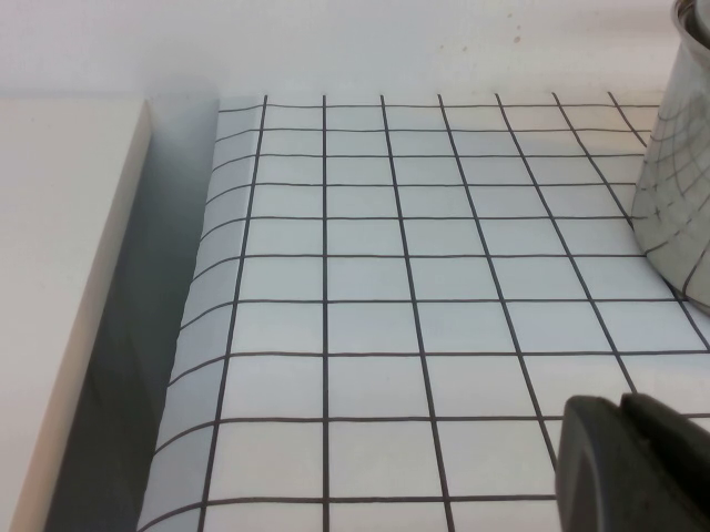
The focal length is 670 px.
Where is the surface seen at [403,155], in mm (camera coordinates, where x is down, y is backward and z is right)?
(-93, -520, 41)

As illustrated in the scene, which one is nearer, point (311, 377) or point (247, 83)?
point (311, 377)

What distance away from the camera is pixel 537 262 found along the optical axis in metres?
0.412

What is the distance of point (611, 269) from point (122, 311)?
549mm

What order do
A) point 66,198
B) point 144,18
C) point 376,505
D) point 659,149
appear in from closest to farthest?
point 376,505 → point 659,149 → point 66,198 → point 144,18

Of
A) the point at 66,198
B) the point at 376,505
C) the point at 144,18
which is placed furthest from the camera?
the point at 144,18

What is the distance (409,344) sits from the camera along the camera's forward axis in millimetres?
356

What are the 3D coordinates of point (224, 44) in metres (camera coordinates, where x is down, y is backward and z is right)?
(-0.199, -0.580, -0.109)

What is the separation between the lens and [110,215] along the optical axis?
47.3 centimetres

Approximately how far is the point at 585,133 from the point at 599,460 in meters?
0.505

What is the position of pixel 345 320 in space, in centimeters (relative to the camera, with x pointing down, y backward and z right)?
(2.5, -37.0, -0.3)

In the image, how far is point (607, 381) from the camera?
1.103 ft

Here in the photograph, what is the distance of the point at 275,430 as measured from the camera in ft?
1.023

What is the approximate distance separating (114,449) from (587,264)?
576 millimetres

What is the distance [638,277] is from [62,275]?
1.146 feet

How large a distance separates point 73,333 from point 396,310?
0.183 m

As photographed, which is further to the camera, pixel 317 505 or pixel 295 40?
pixel 295 40

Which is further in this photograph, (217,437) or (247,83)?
(247,83)

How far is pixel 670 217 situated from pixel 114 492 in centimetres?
66.3

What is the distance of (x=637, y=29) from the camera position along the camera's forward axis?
0.577 m

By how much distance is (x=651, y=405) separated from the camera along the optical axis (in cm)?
10.6

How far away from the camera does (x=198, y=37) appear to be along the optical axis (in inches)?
22.67

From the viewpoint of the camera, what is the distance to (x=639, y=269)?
0.407 meters
